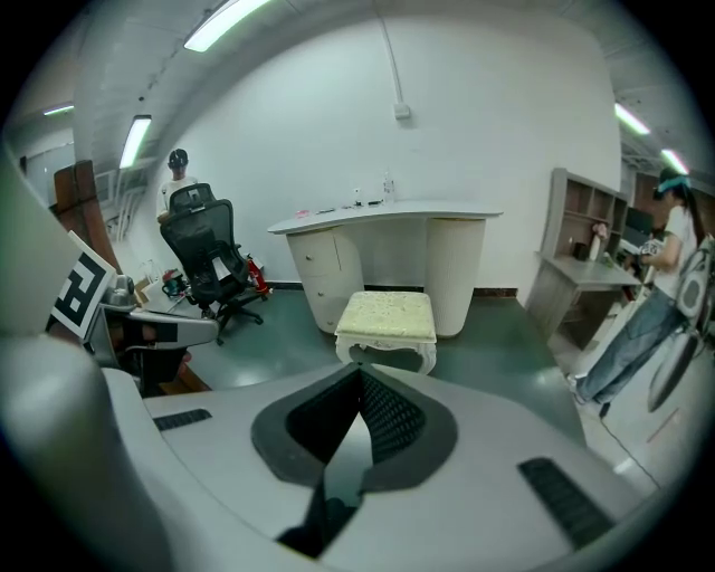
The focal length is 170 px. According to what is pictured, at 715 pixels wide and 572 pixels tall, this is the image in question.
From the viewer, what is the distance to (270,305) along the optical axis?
149.8 cm

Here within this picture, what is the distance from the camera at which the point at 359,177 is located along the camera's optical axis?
97.5cm

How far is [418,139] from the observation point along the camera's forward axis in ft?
2.56

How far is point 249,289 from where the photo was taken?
1.76m

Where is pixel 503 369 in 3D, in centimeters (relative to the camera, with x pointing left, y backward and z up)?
(-76.4, -67.0, -46.0)

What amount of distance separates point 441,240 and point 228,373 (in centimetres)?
148.2

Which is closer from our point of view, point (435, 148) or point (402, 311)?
point (402, 311)

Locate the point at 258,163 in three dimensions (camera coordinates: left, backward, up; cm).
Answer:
(79.7, -105.9, 94.7)

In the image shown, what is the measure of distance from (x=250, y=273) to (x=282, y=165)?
109.9cm

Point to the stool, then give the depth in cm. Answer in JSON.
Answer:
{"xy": [387, 315], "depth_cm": 58.7}

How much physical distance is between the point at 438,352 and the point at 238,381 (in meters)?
1.22

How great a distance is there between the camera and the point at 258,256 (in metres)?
1.54

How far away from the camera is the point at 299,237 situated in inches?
29.19

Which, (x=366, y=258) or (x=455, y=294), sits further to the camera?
(x=366, y=258)

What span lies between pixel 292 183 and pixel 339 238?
72.4cm

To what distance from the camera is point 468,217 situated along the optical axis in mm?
531

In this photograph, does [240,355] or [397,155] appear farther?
[240,355]

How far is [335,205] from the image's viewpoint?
43.54 inches
